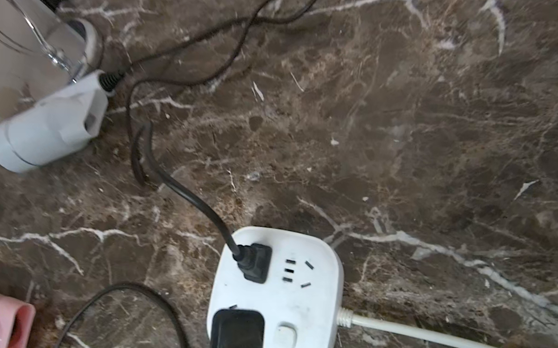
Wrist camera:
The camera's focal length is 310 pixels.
- camera depth of the black plug @ column 237, row 328 (centimetres): 10.0
- camera depth of point column 307, row 14 (centimetres): 35.5
- range point column 307, row 14 to the socket block @ column 312, row 276 (centimetres): 26.2
